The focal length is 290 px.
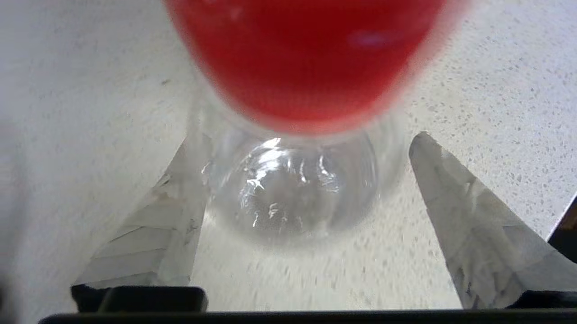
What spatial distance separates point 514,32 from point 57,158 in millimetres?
419

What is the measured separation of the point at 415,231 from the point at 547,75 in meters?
0.19

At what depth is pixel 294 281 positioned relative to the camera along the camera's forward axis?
0.702ft

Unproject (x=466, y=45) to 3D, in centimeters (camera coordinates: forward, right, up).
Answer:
(26.8, 16.3, 10.9)

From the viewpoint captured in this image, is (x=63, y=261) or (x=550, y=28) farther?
(x=550, y=28)

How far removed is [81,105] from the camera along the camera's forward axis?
24.2 centimetres

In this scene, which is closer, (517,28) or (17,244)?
(17,244)

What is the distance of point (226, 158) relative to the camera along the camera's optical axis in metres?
0.21

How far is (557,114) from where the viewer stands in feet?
0.81

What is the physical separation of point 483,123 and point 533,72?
0.07 metres

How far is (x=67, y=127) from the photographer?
0.776 feet

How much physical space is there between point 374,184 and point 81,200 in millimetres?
231

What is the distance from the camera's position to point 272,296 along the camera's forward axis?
0.21 metres

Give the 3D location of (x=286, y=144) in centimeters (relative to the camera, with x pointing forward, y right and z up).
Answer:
(21.9, -0.3, 1.3)

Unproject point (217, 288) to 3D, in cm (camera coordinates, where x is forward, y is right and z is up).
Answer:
(21.0, -5.4, -9.2)

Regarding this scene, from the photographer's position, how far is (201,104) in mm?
245

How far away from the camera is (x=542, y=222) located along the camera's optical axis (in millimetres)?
221

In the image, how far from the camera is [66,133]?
235 millimetres

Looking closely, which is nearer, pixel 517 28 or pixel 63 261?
pixel 63 261

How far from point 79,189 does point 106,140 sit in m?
0.04

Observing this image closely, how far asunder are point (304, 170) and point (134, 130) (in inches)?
5.72
